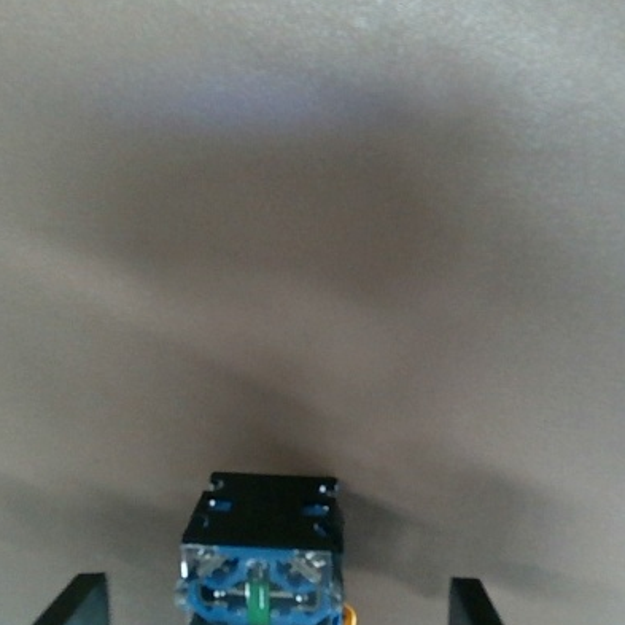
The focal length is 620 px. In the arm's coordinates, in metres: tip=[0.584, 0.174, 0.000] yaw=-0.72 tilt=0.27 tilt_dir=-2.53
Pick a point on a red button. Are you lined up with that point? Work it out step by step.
Red button: at (264, 597)
Where the gripper would land: (284, 593)
Gap right in the image ≈ -0.002 m
Gap up in the image ≈ 0.019 m
Image right, in the arm's axes = (cos(yaw), sin(yaw)) = (cos(-0.72), sin(-0.72)) = (0.752, -0.659)
Image up, in the arm's axes = (-sin(yaw), cos(yaw)) = (0.659, 0.752)
Move = gap right × image right + gap up × image up = -0.002 × (0.752, -0.659) + 0.019 × (0.659, 0.752) = (0.011, 0.016) m
New position = tip + move = (0.584, 0.174) + (0.011, 0.016) = (0.595, 0.190) m
Distance to move = √(0.011² + 0.016²) = 0.019 m
Lined up (within 0.02 m)? 0.019 < 0.02, so yes
